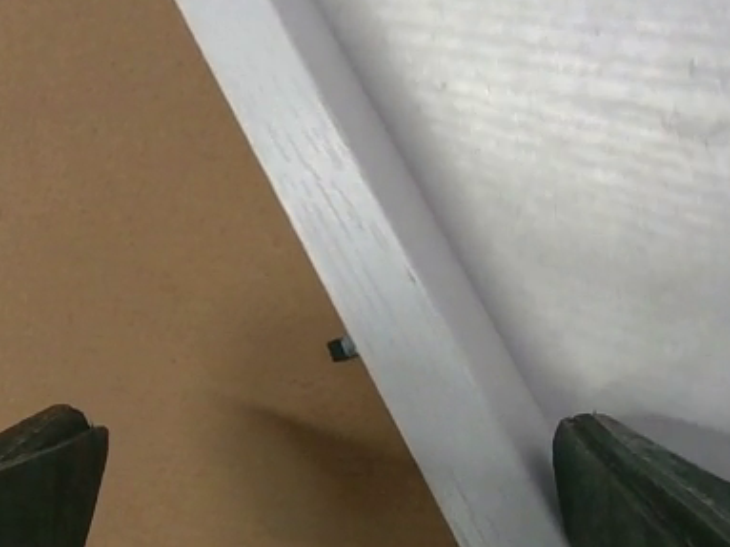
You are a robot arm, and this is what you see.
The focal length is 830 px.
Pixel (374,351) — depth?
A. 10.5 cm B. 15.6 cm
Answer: B.
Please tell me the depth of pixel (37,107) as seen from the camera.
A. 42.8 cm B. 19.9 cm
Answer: B.
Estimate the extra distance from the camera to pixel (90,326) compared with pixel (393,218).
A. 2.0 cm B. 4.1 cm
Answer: B.
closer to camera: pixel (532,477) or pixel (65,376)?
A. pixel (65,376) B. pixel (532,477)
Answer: B.
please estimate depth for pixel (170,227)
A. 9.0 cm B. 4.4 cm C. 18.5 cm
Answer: C.
